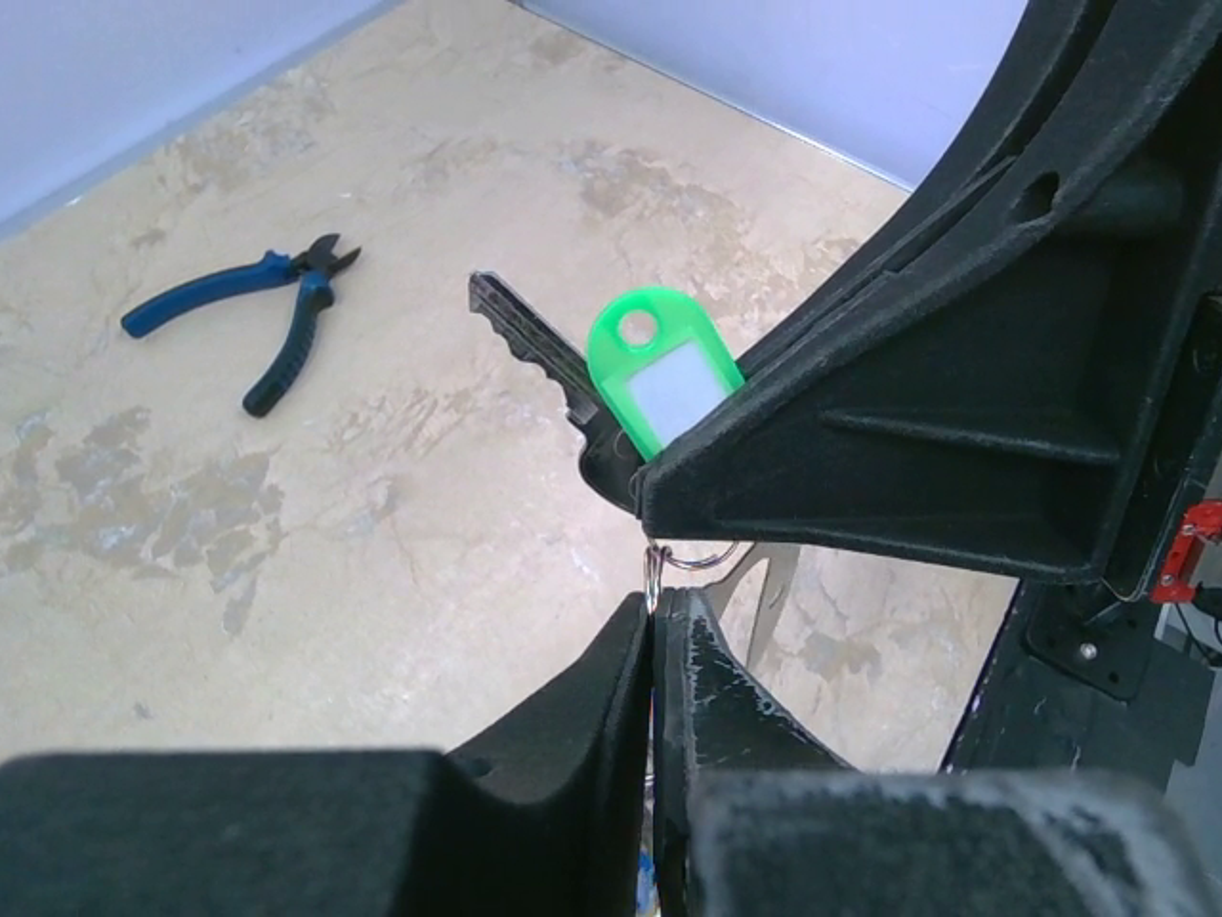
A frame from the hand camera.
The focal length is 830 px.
Operator: I'd like to know the width of the green tag.
Robot: 2.3 centimetres
Operator: The dark key blade is how far from the camera?
Robot: 13.8 centimetres
Operator: The green tag is how far from the camera?
Robot: 14.0 centimetres
